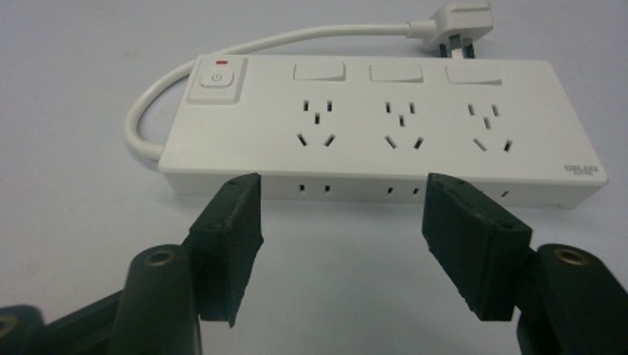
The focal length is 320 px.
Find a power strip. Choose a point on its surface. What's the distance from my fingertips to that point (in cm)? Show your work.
Where the fingertips would meet: at (338, 195), depth ≈ 11.2 cm
Power strip: at (385, 124), depth ≈ 16.7 cm
Forward = object depth - fingertip depth = 16.7 - 11.2 = 5.5 cm
Right of the fingertips ≈ 2.9 cm
Down from the fingertips ≈ -3.3 cm
Total distance = √(forward² + right² + down²) = √(5.5² + 2.9² + (-3.3)²) = 7.0 cm
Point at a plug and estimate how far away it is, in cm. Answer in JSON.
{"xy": [453, 24], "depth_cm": 19.7}
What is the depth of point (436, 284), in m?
0.15
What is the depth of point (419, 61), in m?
0.19
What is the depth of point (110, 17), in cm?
26.7
